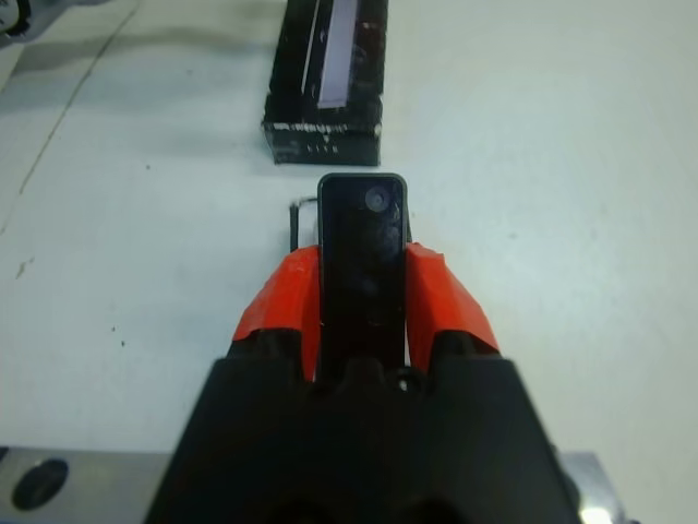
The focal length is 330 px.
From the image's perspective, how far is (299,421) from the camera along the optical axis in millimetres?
51

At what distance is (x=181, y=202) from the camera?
0.161 m

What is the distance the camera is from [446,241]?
0.487 feet

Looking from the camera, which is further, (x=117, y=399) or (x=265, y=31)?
(x=265, y=31)

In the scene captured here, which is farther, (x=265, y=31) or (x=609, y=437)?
(x=265, y=31)

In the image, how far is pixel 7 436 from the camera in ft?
0.417

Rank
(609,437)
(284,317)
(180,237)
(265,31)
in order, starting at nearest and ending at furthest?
(284,317), (609,437), (180,237), (265,31)

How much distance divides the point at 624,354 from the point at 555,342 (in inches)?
1.11

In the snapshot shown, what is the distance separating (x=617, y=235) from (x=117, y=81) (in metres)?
0.283

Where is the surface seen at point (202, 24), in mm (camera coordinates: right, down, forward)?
(-100, -163, 203)

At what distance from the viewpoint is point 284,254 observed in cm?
15.0

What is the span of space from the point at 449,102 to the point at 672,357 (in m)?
0.157

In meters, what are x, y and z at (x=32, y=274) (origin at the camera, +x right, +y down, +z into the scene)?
(-0.154, -0.004, 0.150)

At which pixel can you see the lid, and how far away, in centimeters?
(328,76), 14.9 centimeters

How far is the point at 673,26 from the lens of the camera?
0.640 ft

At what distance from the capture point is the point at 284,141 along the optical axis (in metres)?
0.149

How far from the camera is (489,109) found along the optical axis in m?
0.173
